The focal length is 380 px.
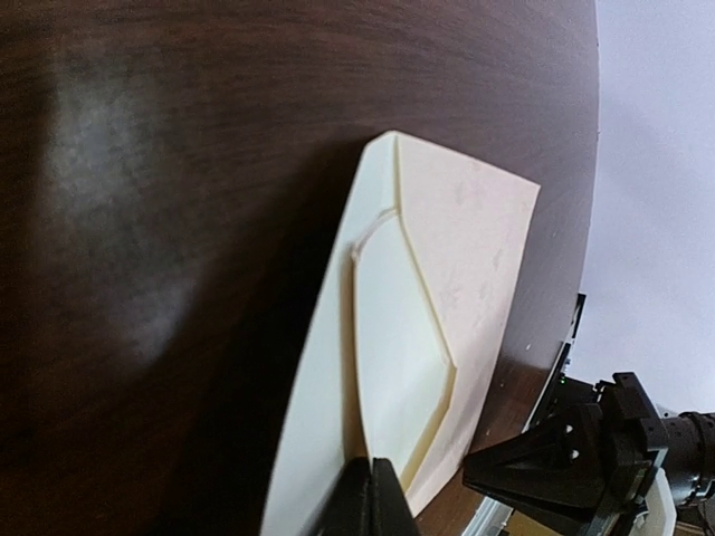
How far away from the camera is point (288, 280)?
0.07m

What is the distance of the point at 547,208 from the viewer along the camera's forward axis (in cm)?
22.3

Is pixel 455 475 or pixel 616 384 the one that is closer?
pixel 616 384

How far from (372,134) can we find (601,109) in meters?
0.60

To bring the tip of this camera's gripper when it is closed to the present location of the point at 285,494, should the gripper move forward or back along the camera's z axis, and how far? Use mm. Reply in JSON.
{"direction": "back", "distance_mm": 24}

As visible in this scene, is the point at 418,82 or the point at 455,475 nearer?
the point at 418,82

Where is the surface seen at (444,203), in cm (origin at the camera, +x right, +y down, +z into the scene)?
(2.1, -2.1, 10.2)

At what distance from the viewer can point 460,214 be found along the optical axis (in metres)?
0.11

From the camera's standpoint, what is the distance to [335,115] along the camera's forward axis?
0.212ft

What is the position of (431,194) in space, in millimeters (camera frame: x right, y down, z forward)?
(17, -22, 95)

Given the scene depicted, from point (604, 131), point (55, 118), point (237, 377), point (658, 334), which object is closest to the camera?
point (55, 118)

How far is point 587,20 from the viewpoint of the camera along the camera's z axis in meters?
0.30

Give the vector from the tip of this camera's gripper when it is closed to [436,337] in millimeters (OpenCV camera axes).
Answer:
(21, -34, 27)

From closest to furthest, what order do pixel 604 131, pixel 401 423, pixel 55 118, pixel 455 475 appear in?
pixel 55 118
pixel 401 423
pixel 455 475
pixel 604 131

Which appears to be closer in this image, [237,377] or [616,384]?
[237,377]

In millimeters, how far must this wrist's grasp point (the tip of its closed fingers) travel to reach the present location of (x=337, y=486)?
19

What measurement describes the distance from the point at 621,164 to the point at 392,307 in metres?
0.60

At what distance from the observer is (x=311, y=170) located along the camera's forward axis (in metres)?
0.06

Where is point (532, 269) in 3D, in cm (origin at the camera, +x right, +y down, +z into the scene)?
(10.2, -0.6, 21.8)

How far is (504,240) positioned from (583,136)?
0.27m

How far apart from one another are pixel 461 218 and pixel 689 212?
60.2 centimetres

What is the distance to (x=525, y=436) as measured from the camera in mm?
195

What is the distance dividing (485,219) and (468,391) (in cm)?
8.4

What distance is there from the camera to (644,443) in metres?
0.13

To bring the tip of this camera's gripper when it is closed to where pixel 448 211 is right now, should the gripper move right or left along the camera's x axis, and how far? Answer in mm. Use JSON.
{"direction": "right", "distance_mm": 22}

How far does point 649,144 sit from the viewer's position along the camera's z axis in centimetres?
45.2

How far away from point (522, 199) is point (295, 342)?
137mm
